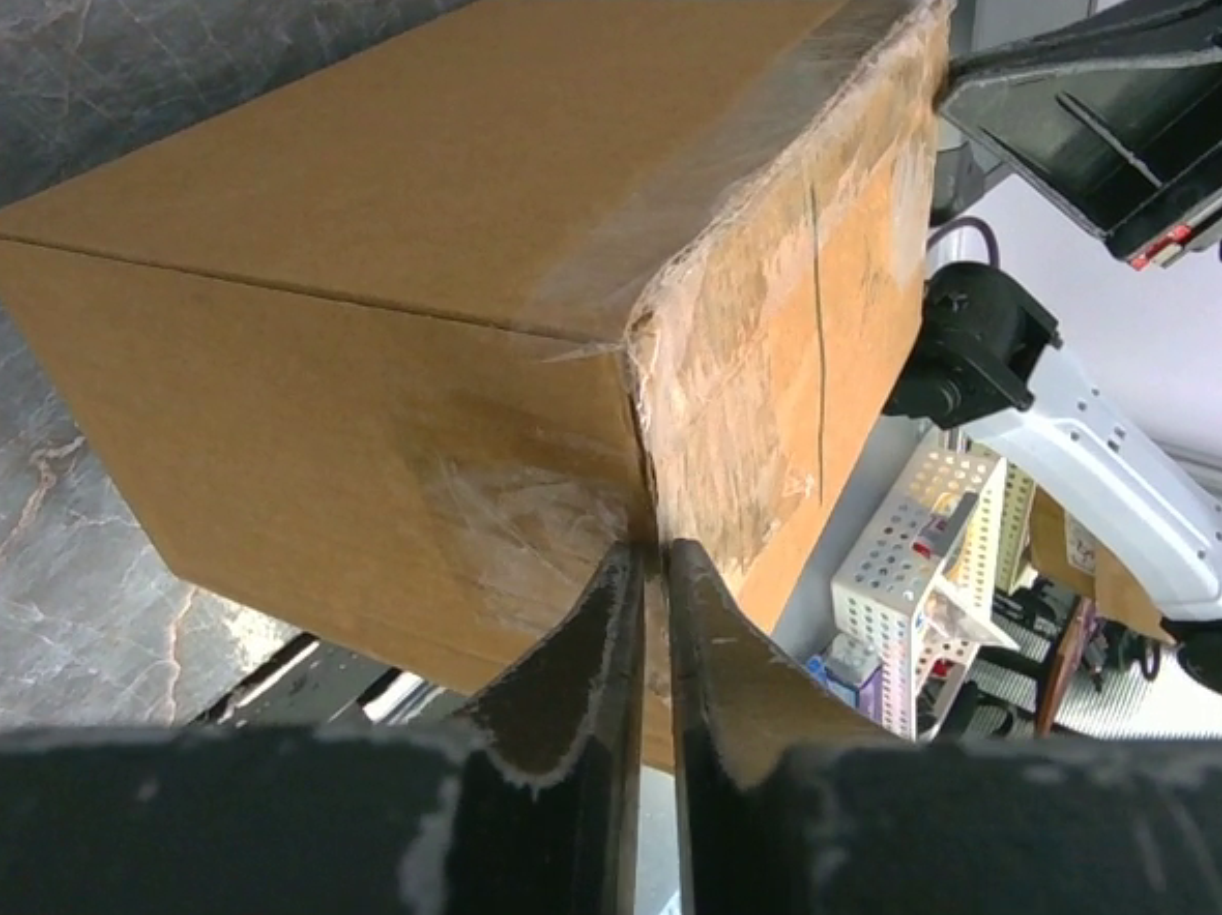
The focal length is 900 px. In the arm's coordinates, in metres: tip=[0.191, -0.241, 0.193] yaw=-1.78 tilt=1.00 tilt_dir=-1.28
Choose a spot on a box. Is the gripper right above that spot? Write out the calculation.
Box: pixel (467, 319)
Where the gripper would land: (120, 328)
Error right in the picture ≈ -0.014 m (measured in the arm's xy plane; from this camera angle, the point appears right of the landing spot)
Error up in the picture ≈ 0.039 m
Picture right, in the arm's axes = (cos(yaw), sin(yaw)) = (cos(-1.78), sin(-1.78)) = (-0.208, -0.978)
Picture up, in the arm's axes = (-sin(yaw), cos(yaw)) = (0.978, -0.208)
Move = error right * picture right + error up * picture up = -0.014 * (-0.208, -0.978) + 0.039 * (0.978, -0.208) = (0.041, 0.006) m
Target = tip + move = (0.191, -0.241) + (0.041, 0.006) = (0.232, -0.235) m
Distance to move = sqrt(0.041^2 + 0.006^2) = 0.041 m
Lined up (within 0.02 m)? 0.041 >= 0.02, so no
